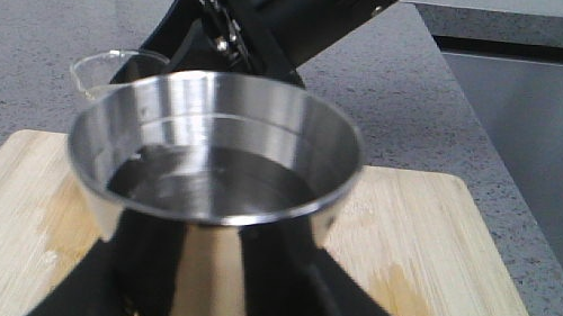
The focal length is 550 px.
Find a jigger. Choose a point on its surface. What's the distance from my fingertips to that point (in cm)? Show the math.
Where the fingertips would meet: pixel (207, 261), depth ≈ 11.6 cm
Jigger: pixel (216, 177), depth ≈ 11.3 cm
Forward = object depth − fingertip depth = 11.3 − 11.6 = -0.3 cm
Right of the fingertips ≈ 0.2 cm
Down from the fingertips ≈ -1.8 cm
Total distance = √(forward² + right² + down²) = √((-0.3)² + 0.2² + (-1.8)²) = 1.8 cm
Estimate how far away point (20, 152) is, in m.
0.333
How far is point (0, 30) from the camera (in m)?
0.541
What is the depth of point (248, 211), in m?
0.111
